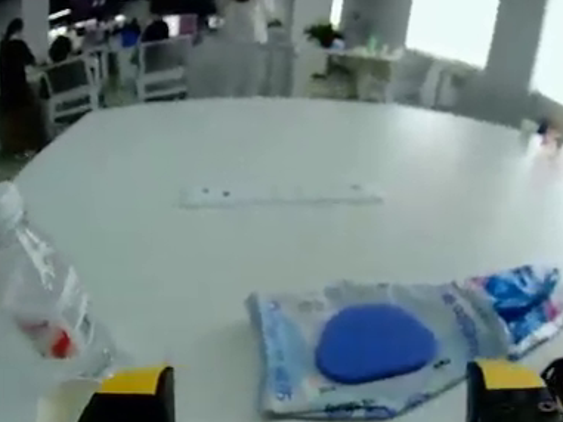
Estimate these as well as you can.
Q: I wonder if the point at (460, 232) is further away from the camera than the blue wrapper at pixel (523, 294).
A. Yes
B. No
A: A. Yes
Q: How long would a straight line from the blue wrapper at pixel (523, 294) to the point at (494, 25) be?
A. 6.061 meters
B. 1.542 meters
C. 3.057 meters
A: C. 3.057 meters
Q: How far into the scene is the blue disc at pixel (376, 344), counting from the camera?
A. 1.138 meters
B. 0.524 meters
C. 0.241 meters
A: C. 0.241 meters
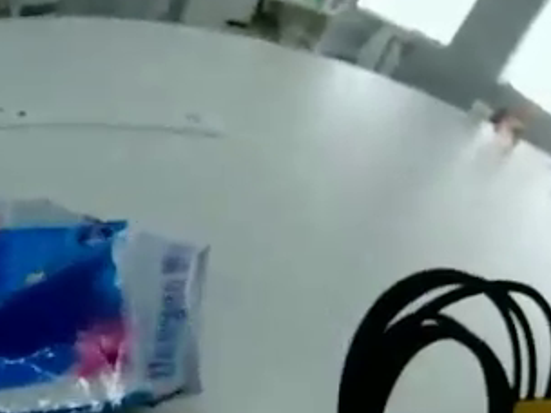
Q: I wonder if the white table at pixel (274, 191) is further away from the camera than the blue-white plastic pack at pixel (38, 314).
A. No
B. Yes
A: B. Yes
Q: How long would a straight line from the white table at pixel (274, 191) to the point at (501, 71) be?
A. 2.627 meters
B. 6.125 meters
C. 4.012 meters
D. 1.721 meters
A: A. 2.627 meters
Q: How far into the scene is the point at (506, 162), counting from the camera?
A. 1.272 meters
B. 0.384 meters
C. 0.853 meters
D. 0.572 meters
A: C. 0.853 meters
